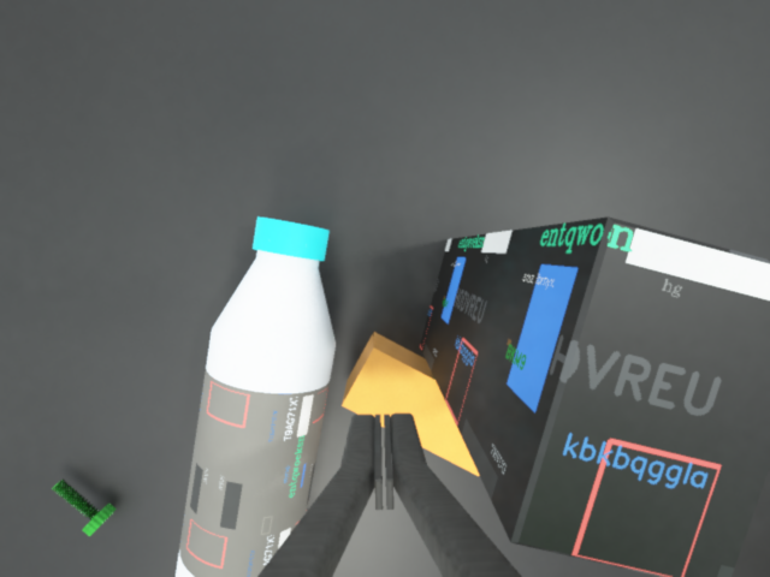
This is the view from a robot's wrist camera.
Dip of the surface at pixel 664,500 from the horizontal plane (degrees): 0
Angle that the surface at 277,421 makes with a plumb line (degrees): 66
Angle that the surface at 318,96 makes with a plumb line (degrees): 90
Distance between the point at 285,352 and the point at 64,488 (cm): 14.7
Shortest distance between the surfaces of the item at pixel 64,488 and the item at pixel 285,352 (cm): 4.5
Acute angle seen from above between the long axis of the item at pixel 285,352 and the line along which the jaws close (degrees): 78
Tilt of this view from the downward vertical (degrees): 6
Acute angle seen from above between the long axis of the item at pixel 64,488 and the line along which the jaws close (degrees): 46
